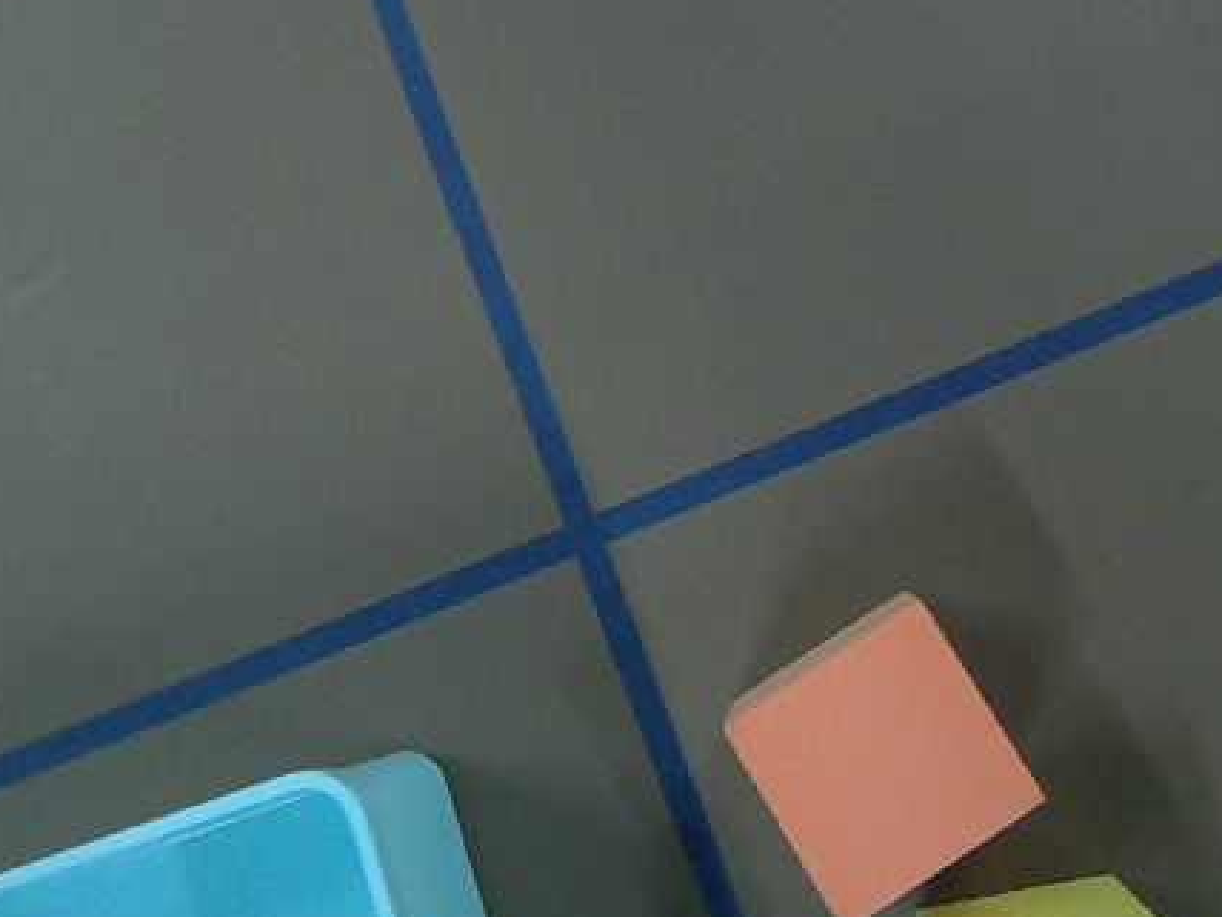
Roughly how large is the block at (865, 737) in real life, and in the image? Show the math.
Actual size: about 6.4 cm
Edges: (812, 653), (944, 863)
Size in pixels = sqrt((944 - 812)^2 + (863 - 653)^2) = 248 px
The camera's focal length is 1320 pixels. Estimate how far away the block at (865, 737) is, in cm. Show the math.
Depth = focal length * actual size / size in pixels = 1320 * 6.4 / 248 = 34.1 cm
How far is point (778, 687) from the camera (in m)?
0.36
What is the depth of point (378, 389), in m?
0.43
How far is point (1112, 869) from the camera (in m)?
0.40
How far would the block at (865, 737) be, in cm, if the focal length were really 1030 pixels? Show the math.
Depth = focal length * actual size / size in pixels = 1030 * 6.4 / 248 = 26.6 cm
